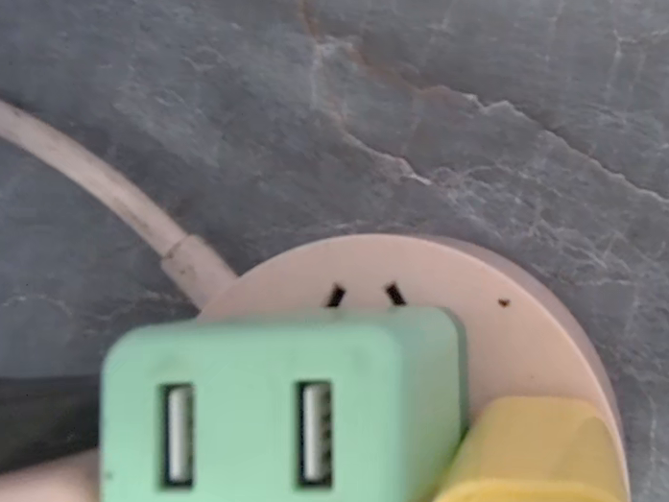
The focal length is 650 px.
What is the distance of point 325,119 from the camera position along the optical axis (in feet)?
0.545

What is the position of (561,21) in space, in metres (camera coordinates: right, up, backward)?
(0.054, 0.052, -0.146)

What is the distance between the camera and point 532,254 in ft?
0.487

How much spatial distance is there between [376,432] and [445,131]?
87mm

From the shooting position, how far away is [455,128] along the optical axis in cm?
15.5

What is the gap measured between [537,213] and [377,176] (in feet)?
0.131

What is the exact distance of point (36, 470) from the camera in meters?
0.109

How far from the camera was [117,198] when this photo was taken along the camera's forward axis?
17.9 centimetres

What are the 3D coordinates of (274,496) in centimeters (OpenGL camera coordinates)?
(-0.7, -3.0, -9.1)

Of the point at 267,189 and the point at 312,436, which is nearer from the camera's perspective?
the point at 312,436

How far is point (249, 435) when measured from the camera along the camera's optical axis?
0.093 metres

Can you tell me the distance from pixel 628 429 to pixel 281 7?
0.422 feet

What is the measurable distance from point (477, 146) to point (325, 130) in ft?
0.125

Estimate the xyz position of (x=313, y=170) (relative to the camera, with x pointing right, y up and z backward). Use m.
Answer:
(-0.003, 0.019, -0.167)

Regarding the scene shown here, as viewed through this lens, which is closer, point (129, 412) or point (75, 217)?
point (129, 412)

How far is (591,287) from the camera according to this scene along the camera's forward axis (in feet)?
0.471

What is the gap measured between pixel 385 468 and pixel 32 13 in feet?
0.514

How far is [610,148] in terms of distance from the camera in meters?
0.142

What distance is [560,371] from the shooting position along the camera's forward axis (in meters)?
0.124

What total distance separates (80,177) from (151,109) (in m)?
0.023
